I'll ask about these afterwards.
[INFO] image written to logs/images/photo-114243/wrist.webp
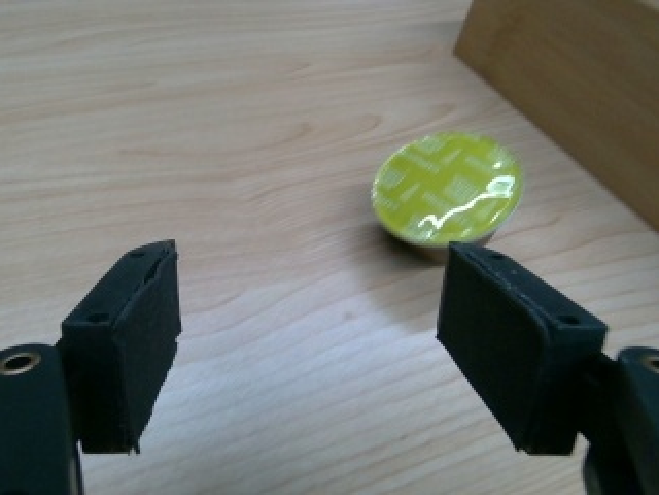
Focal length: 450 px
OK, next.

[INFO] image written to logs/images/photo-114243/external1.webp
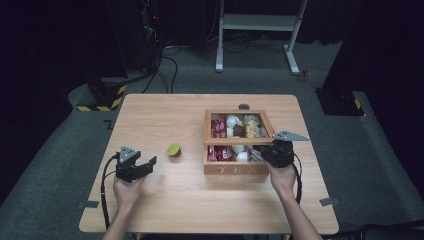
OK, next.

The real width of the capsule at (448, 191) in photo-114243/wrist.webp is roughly 0.050 metres.
